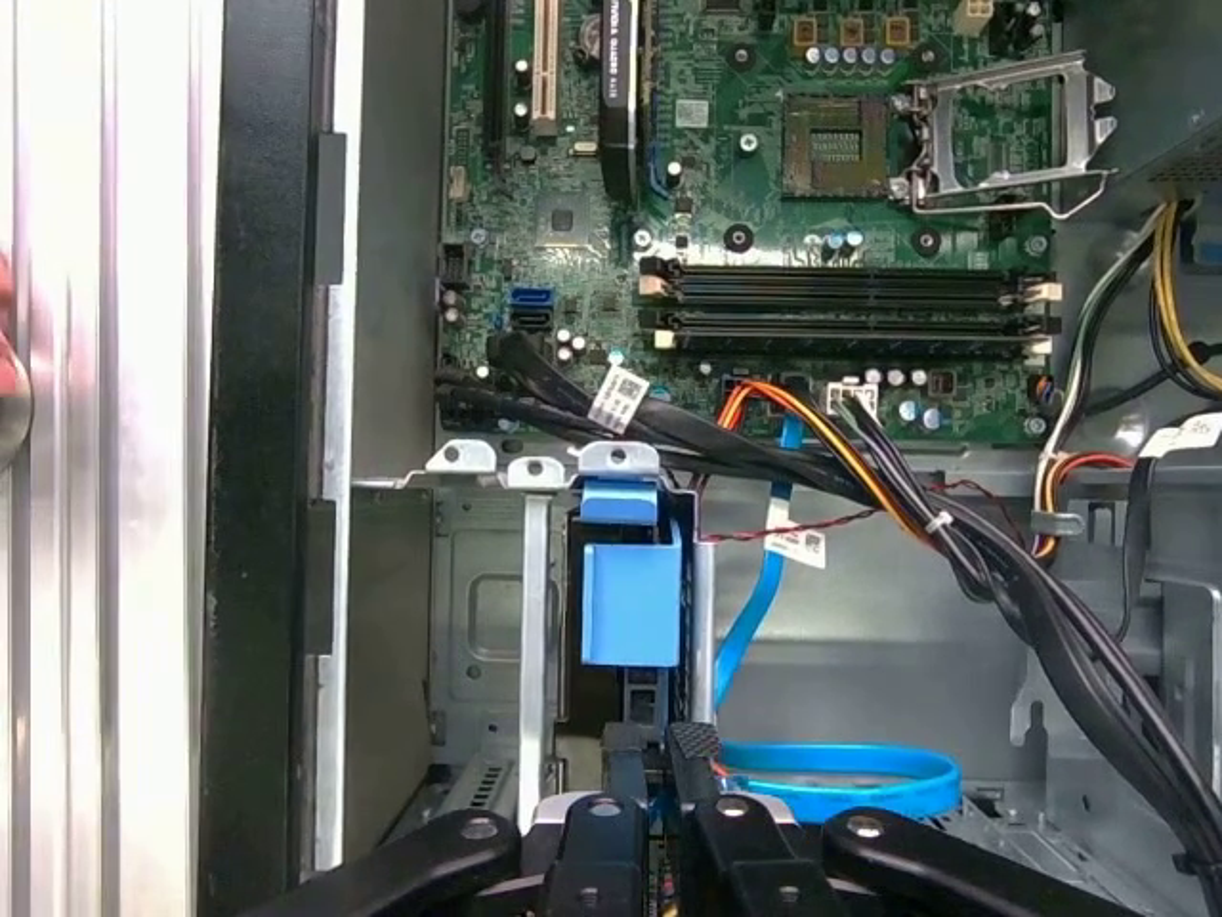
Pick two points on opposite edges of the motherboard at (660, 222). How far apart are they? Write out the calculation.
Physical span ≈ 24.7 cm
Edge pixels: (443, 222), (1053, 222)
Span in pixels = 1053 − 443 = 610 px
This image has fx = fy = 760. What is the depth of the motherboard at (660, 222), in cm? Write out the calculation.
Distance from the camera = focal length × physical span / span in pixels = 760 × 24.7 / 610 = 30.8 cm
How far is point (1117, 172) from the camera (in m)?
0.274
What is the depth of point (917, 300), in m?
0.297
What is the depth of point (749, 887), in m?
0.090
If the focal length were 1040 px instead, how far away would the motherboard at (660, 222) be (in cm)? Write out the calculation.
Distance from the camera = focal length × physical span / span in pixels = 1040 × 24.7 / 610 = 42.1 cm
